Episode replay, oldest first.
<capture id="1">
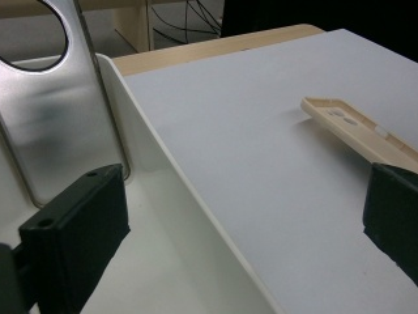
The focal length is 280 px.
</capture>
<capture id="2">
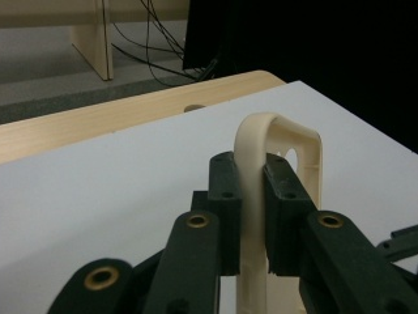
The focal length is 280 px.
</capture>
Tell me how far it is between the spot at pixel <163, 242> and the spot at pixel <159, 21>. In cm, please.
Roughly 161.9cm.
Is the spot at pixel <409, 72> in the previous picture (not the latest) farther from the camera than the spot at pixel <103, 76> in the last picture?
No.
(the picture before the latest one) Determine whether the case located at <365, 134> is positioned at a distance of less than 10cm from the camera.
No.
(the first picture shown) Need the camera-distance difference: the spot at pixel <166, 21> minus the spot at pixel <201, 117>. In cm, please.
Roughly 179.3cm.
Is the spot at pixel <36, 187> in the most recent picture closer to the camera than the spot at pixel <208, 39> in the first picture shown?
Yes.
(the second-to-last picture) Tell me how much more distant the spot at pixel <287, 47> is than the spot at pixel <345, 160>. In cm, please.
Roughly 20.1cm.
